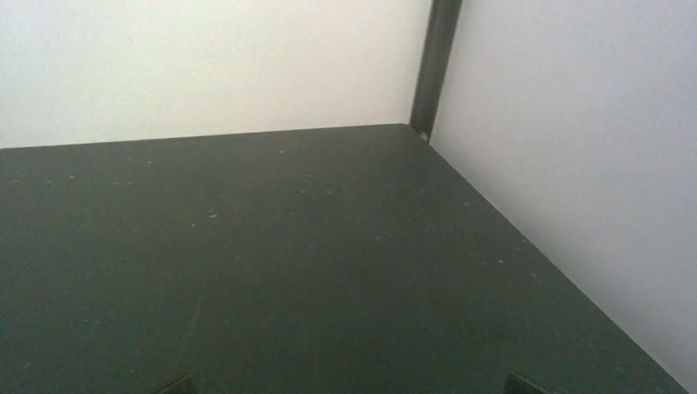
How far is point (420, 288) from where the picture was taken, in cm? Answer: 27.0 centimeters
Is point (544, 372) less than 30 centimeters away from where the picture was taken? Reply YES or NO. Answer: YES
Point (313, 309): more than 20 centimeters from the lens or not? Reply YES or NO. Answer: YES
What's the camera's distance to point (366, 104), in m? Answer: 0.533 meters
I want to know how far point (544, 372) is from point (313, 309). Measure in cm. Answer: 15.2 centimeters
